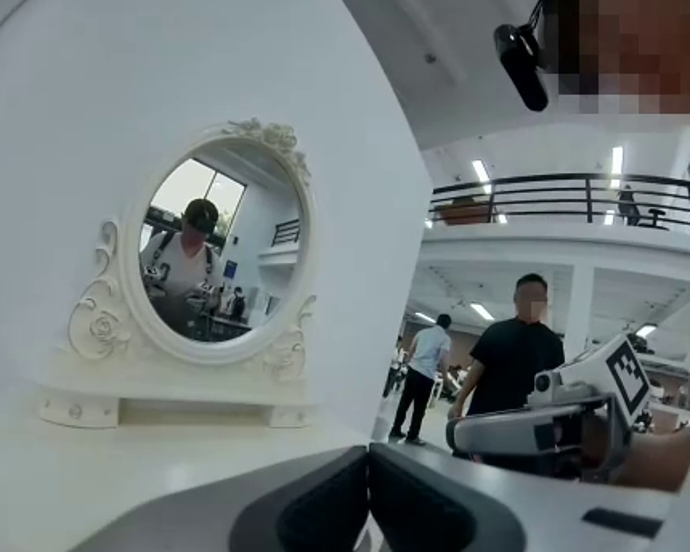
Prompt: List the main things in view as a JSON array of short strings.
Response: ["mirror", "white dressing table", "gripper jaws", "man in a black shirt", "person in a white top", "balcony with black railing", "ceiling lights", "hand-held device with a black and white marker"]

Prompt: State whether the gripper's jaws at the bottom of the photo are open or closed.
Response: The gripper's jaws are closed, with their tips touching.

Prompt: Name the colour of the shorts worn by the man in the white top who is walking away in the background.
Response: He's wearing long black trousers, not shorts.

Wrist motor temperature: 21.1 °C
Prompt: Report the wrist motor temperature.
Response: The wrist motor temperature is 21.1 °C.

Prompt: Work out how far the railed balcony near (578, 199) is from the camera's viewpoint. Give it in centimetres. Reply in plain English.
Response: From the viewpoint of this photo, the railed balcony near (578, 199) is 216.2 centimeters away.

